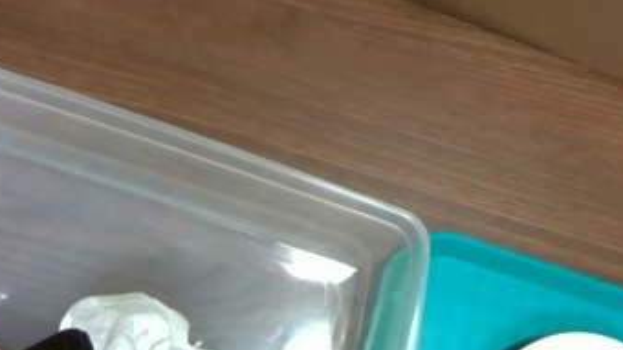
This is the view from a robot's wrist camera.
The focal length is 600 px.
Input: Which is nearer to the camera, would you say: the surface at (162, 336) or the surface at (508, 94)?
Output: surface at (162, 336)
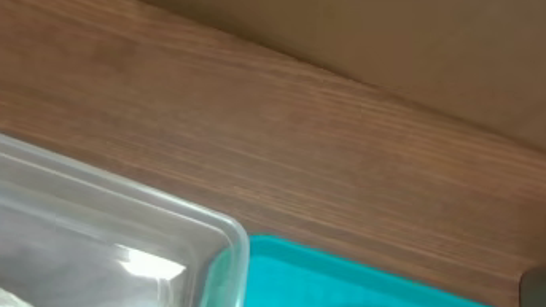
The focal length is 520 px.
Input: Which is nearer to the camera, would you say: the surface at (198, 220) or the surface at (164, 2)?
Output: surface at (198, 220)
